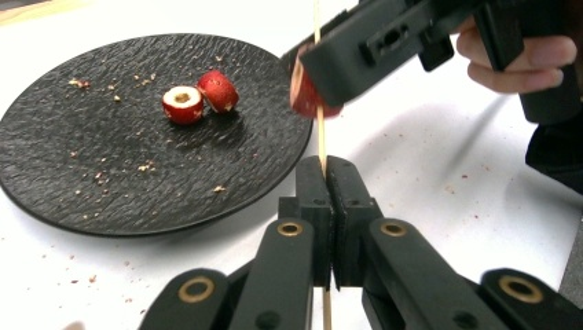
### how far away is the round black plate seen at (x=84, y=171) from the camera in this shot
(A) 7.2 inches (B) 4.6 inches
(A)

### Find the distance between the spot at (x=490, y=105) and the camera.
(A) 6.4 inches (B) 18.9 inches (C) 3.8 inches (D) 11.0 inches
(D)

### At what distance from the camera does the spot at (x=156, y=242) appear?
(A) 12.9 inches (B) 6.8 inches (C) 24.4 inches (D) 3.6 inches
(B)

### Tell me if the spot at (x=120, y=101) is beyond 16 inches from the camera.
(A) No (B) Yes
(A)

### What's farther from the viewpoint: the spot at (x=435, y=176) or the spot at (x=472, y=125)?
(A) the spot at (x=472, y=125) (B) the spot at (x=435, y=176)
(A)

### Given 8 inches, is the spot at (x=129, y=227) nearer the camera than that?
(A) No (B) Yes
(B)

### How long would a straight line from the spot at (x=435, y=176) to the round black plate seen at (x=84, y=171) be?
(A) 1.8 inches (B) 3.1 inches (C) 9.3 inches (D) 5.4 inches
(C)

